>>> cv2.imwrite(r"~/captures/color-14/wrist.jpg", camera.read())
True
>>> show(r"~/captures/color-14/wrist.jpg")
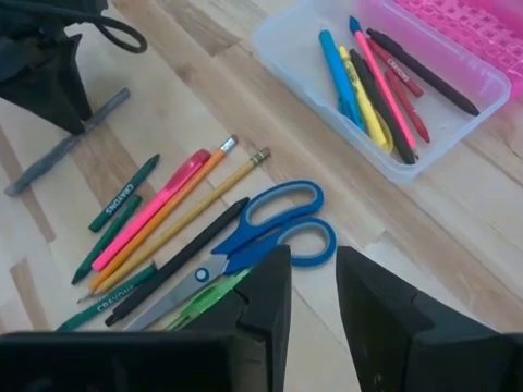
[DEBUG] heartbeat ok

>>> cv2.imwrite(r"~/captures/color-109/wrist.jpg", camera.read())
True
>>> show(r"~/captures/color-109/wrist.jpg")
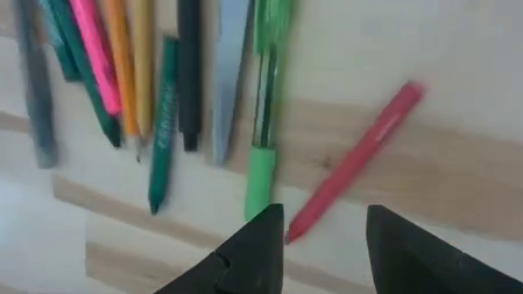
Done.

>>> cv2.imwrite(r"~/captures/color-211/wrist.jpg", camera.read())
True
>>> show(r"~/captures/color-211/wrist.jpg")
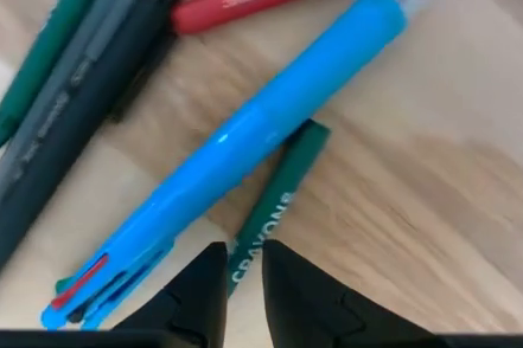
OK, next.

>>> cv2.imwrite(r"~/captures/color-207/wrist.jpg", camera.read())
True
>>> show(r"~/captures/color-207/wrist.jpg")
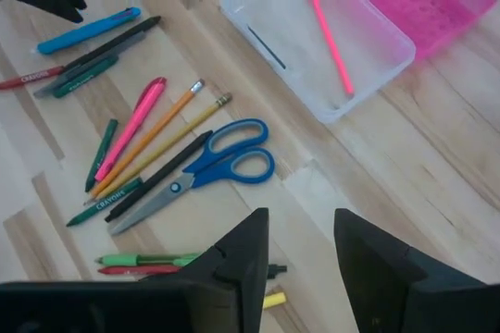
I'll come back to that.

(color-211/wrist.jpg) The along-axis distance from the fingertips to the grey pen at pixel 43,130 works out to 0.6in.
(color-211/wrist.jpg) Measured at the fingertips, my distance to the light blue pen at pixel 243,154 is 1.2in.
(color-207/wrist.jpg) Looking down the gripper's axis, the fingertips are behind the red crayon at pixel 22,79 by 11.3in.
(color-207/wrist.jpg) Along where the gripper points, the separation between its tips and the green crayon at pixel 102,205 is 7.3in.
